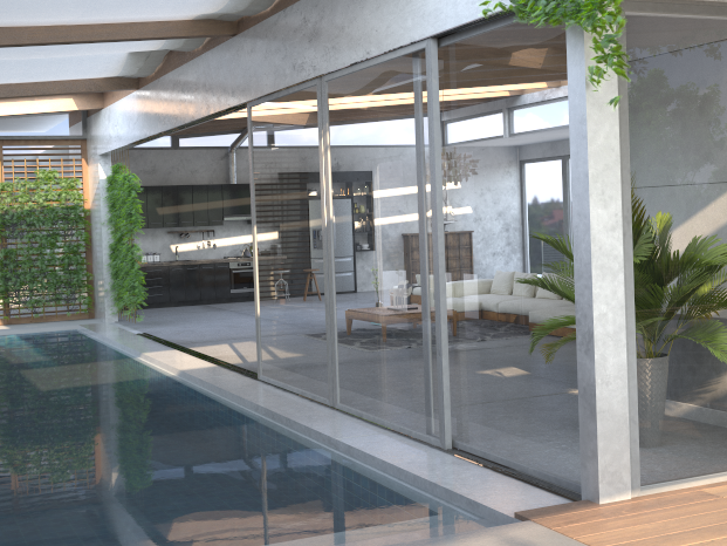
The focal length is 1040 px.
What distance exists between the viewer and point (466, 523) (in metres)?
5.55

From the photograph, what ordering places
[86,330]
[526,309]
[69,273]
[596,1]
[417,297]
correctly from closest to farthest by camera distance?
[596,1] → [526,309] → [417,297] → [86,330] → [69,273]

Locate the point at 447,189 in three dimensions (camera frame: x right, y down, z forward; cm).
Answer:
(56, -56, 690)

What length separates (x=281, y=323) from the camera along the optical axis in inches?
378

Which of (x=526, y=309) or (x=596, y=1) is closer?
(x=596, y=1)

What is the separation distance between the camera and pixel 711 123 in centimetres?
584

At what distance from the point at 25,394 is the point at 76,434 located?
2.31 meters

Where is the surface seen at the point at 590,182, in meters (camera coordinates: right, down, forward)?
(1.18, -0.47, 5.42)

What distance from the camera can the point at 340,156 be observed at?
8.22 meters

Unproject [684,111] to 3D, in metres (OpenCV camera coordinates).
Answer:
(1.76, -0.89, 5.75)

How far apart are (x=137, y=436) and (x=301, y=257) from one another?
2.13 meters

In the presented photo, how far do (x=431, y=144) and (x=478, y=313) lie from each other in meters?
1.16

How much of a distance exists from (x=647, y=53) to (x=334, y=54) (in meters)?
3.14

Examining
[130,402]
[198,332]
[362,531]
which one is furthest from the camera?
[198,332]

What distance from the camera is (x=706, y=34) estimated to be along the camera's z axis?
581 cm

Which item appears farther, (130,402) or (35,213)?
(35,213)

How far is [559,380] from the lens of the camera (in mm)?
5924

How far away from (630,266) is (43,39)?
20.5 feet

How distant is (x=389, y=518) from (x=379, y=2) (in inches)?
146

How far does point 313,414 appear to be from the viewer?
840 cm

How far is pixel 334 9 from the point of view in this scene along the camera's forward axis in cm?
812

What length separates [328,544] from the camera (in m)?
5.25
